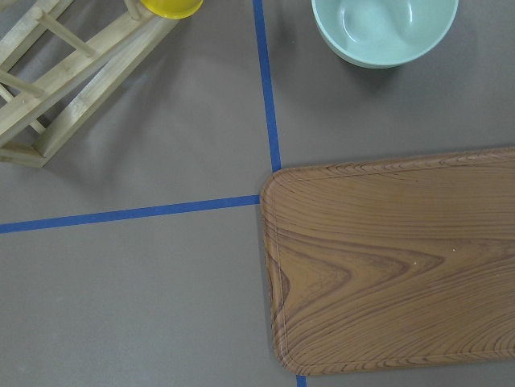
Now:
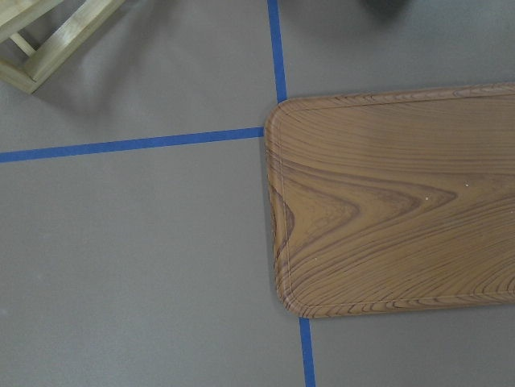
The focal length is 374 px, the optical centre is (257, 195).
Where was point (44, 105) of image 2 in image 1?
[54, 177]
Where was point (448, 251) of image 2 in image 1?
[436, 313]
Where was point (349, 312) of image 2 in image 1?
[343, 370]
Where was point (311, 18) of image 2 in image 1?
[303, 90]
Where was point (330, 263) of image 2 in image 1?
[324, 325]
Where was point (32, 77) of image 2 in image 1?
[42, 154]
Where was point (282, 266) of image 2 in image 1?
[279, 328]
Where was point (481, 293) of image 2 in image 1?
[468, 352]
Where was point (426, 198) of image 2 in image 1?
[415, 263]
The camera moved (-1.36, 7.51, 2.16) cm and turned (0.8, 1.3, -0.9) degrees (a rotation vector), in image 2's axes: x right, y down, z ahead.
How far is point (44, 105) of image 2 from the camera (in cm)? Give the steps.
Match in image 1: (54, 177)
Lens distortion: small
Corrected for the turn = (54, 177) rotated by (-0.8, -1.3, 0.9) degrees = (43, 179)
Disparity in y = 179 − 105 = 74 px
Pixels from centre = 179 − 195 = -16 px
Depth = (focal length × move down − pixels from centre × move ahead) / disparity = (374 × 7.51 − (-16) × 2.16) / 74 = (2808.74 − (-34.56)) / 74 = 2843.3 / 74 = 38.4 cm
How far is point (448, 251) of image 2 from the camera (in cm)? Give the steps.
Match in image 1: (436, 313)
Lens distortion: small
Corrected for the turn = (436, 313) rotated by (-0.8, -1.3, 0.9) degrees = (425, 320)
Disparity in y = 320 − 251 = 69 px
Pixels from centre = 320 − 195 = 125 px
Depth = (focal length × move down − pixels from centre × move ahead) / disparity = (374 × 7.51 − 125 × 2.16) / 69 = (2808.74 − 270) / 69 = 2538.74 / 69 = 36.8 cm
